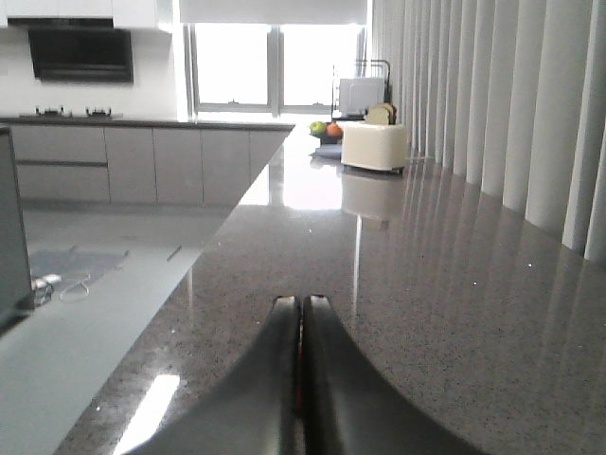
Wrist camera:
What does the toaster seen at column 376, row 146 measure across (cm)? I'd put it at 15.1 cm.
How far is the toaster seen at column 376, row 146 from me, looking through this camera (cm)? 156.3 cm from the camera.
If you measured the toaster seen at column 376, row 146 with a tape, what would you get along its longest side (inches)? 9.1 in end to end.
